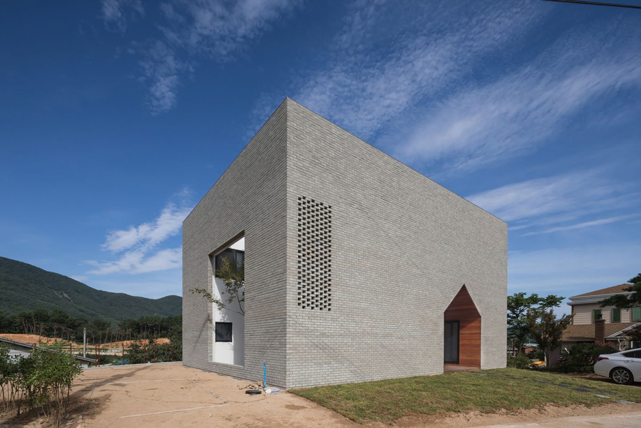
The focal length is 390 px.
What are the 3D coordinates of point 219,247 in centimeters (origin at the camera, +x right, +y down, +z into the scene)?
(-430, 141, 1677)

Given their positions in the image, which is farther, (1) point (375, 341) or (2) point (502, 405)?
(1) point (375, 341)

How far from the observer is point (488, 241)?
67.8ft

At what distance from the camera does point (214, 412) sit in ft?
27.2

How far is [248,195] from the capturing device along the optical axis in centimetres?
1380

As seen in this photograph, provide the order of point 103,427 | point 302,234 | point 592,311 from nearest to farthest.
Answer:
point 103,427
point 302,234
point 592,311

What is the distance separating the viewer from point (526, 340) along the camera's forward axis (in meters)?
36.4

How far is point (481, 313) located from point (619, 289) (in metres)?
20.1

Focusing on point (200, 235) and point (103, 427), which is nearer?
point (103, 427)

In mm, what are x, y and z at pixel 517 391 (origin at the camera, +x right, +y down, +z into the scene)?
(5801, 5236, 11656)

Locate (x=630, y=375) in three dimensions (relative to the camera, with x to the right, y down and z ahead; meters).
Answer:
(11.44, 5.94, 14.59)

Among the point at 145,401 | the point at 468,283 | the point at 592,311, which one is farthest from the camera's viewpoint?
the point at 592,311

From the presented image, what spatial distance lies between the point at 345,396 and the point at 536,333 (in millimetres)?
21182

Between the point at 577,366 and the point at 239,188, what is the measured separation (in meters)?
19.4

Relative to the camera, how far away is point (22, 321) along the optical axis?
59.8m

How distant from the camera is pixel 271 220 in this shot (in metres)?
12.0

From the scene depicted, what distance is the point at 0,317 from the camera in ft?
186

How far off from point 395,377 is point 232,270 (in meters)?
7.70

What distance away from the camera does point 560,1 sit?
6.08 m

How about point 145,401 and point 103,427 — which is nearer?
point 103,427

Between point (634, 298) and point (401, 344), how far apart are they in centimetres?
1449

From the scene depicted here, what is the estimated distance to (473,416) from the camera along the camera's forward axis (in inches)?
347

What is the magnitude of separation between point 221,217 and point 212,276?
3.07 meters
